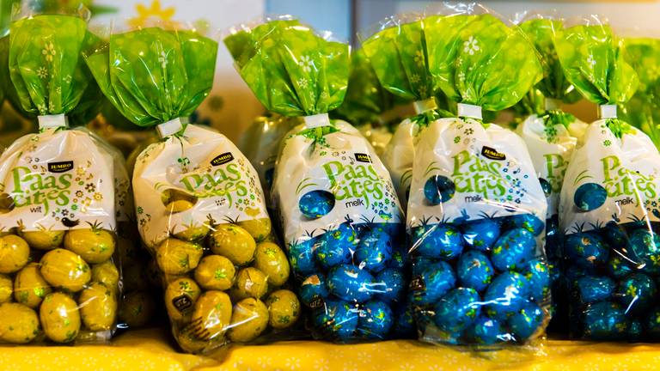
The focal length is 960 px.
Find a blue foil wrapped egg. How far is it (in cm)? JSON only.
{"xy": [437, 241], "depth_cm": 67.4}
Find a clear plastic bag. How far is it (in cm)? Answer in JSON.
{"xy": [476, 193], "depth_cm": 68.7}
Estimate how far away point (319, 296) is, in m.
0.679
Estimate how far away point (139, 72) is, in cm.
72.3
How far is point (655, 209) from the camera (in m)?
0.695
